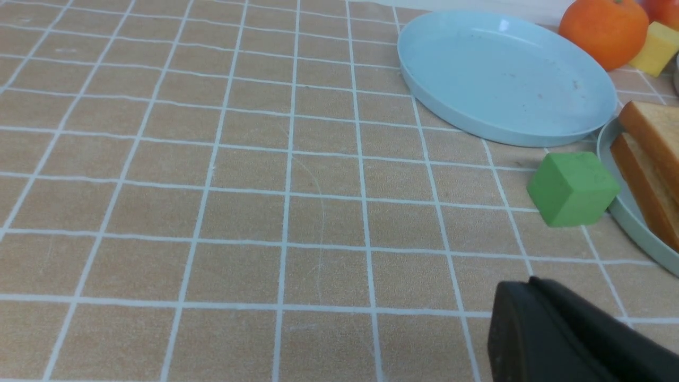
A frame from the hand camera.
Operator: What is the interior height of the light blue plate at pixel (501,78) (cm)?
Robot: 1.7
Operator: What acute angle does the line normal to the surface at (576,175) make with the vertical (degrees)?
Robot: 2
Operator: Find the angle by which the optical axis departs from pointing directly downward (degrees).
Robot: 44
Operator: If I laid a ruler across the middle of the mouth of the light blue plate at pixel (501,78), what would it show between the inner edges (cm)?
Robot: 17.1
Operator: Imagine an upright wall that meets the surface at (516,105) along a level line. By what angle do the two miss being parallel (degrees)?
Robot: 89
